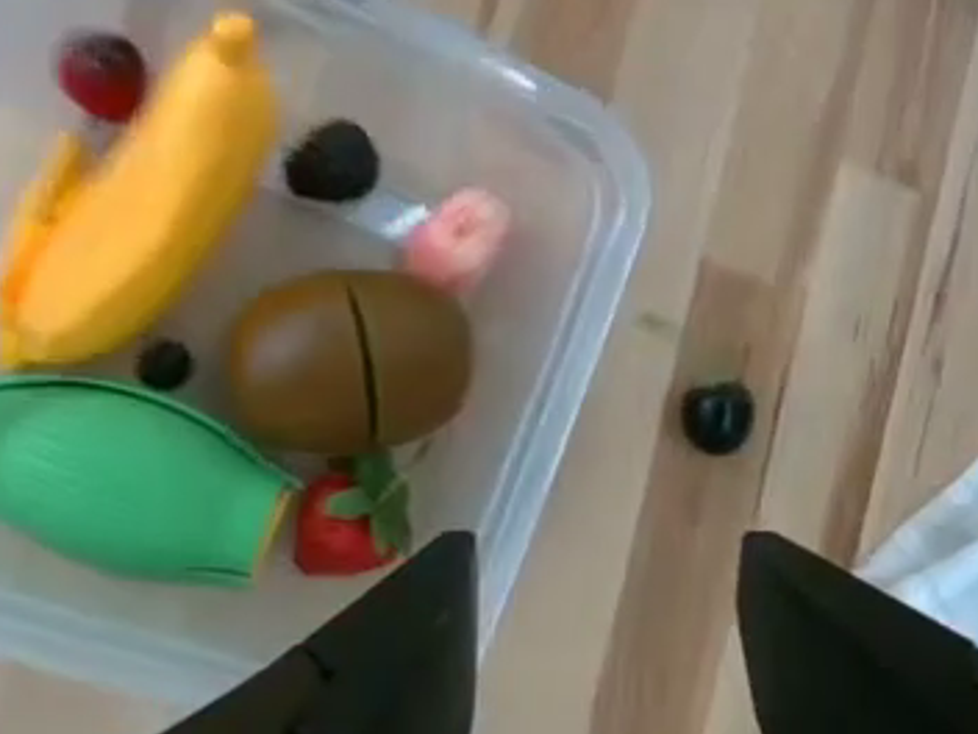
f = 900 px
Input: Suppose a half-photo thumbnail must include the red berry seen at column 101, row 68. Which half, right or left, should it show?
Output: left
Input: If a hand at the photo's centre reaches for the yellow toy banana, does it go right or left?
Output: left
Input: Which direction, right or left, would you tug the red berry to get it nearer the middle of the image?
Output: right
